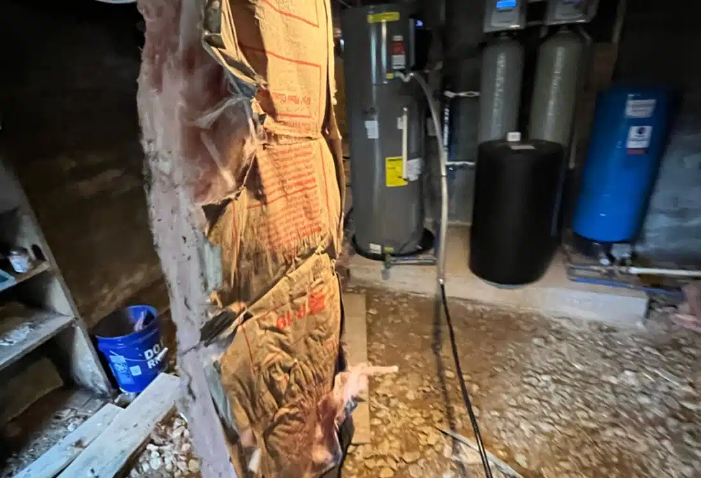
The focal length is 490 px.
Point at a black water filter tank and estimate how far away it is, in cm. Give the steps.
Location: (514, 210)
Edges: (505, 283), (524, 142)
Span in the image = √((524 - 505)² + (283 - 142)²) = 142 px
Actual span ≈ 73.8 cm
Distance = focal length × actual span / span in the image = 490 × 73.8 / 142 = 254.7 cm
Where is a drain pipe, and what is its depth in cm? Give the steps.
Location: (443, 189)
Edges: (419, 74), (441, 283)
Span in the image = √((441 - 419)² + (283 - 74)²) = 210 px
Actual span ≈ 111.4 cm
Distance = focal length × actual span / span in the image = 490 × 111.4 / 210 = 259.9 cm
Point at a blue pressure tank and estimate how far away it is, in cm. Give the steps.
Location: (622, 162)
Edges: (599, 241), (642, 88)
Span in the image = √((642 - 599)² + (241 - 88)²) = 159 px
Actual span ≈ 84.1 cm
Distance = focal length × actual span / span in the image = 490 × 84.1 / 159 = 259.2 cm
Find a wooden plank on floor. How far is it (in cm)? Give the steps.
Location: (357, 357)
Edges: (353, 294), (363, 442)
Span in the image = √((363 - 353)² + (442 - 294)²) = 148 px
Actual span ≈ 76.2 cm
Distance = focal length × actual span / span in the image = 490 × 76.2 / 148 = 252.3 cm
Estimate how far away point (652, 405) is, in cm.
210.3
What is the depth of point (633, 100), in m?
2.39
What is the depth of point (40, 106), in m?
1.95
